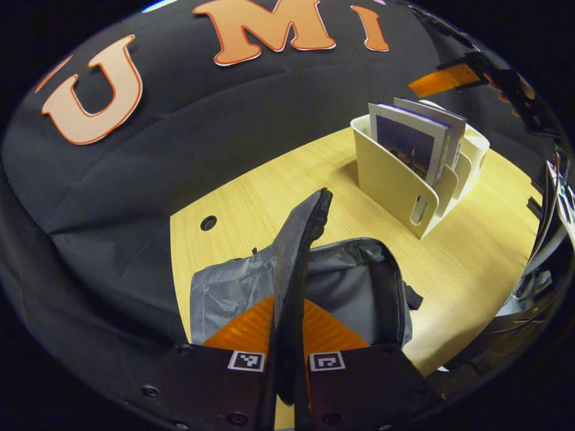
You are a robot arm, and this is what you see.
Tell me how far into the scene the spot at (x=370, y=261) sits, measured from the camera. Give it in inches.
12.1 in

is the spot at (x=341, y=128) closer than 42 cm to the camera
nope

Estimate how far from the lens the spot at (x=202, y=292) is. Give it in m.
0.343 m

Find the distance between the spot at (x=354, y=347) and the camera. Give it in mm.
72 mm

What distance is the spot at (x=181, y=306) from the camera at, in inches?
14.3 in

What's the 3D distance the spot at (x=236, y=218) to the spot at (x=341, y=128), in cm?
54.4 cm

